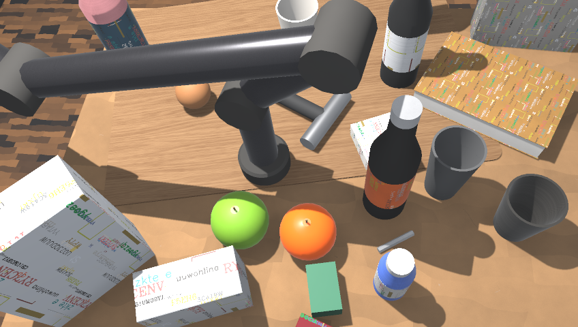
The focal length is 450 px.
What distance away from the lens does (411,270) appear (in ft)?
1.62

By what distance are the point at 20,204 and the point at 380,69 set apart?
54.7 centimetres

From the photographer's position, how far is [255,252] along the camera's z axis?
628mm

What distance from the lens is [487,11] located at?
2.308 feet

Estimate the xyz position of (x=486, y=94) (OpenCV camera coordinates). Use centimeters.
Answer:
(29.7, -10.4, 67.7)

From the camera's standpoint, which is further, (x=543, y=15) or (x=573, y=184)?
(x=543, y=15)

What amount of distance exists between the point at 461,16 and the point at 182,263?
25.04 inches

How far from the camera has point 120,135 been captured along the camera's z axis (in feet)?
2.42

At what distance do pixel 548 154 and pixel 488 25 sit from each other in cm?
22.8

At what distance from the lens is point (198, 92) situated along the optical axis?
2.324 ft

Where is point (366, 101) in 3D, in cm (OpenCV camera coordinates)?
(12.5, -10.1, 72.9)

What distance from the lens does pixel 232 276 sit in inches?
20.92

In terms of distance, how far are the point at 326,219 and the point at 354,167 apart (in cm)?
12.8

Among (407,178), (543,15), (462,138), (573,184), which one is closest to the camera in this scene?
(407,178)

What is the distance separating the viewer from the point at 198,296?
1.719 ft

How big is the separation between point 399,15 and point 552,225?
0.33 metres

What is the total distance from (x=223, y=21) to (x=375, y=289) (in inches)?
21.71

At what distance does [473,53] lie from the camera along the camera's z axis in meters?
0.71

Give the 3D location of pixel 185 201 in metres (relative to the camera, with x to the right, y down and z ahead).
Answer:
(-0.155, 0.057, 0.675)

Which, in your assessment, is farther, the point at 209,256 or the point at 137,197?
the point at 137,197

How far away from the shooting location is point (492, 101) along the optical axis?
670 mm

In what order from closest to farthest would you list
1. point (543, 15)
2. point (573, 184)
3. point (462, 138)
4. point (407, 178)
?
point (407, 178), point (462, 138), point (573, 184), point (543, 15)

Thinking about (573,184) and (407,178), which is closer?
(407,178)
